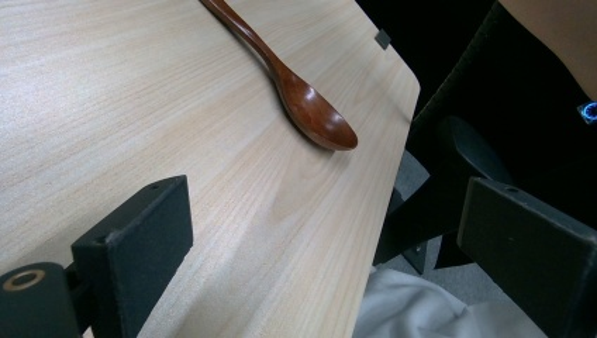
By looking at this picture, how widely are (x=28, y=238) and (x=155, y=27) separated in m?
0.121

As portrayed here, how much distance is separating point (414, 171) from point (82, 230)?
5.936 feet

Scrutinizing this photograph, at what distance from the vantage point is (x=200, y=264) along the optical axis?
122 mm

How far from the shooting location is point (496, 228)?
0.261ft

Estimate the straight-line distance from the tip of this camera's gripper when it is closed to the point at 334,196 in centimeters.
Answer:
8.2

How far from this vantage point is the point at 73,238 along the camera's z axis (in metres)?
0.099

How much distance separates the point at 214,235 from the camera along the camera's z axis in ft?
0.431

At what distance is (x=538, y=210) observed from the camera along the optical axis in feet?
0.226

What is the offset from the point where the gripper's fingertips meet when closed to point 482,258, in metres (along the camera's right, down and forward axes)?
(0.042, 0.017, -0.029)

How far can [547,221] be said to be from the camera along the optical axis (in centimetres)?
6.6

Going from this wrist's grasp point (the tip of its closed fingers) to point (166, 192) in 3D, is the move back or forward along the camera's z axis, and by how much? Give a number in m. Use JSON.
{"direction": "back", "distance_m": 0.035}

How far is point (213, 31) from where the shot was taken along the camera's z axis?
0.192 m

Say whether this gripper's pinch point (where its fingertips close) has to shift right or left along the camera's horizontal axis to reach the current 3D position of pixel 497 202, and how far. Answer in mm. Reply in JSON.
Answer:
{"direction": "right", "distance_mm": 42}

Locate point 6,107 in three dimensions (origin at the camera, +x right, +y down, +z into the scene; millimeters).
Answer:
(-100, -21, 104)

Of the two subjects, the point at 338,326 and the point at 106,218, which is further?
the point at 338,326

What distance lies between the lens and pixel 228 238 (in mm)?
135

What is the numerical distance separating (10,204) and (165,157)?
5.3 centimetres

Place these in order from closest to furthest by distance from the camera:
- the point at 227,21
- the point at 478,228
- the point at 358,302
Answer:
the point at 478,228 < the point at 358,302 < the point at 227,21

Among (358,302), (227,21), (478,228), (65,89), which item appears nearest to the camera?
(478,228)

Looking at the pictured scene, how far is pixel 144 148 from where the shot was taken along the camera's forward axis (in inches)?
5.09

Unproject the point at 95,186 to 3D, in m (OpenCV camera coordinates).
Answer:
(-0.074, 0.006, 0.111)

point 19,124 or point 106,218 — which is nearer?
point 106,218

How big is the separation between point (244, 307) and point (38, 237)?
0.075 m

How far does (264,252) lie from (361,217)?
8.2cm

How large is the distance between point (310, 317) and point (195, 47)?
6.21 inches

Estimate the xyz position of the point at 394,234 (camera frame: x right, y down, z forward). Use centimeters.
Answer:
(14.6, 9.9, 46.2)
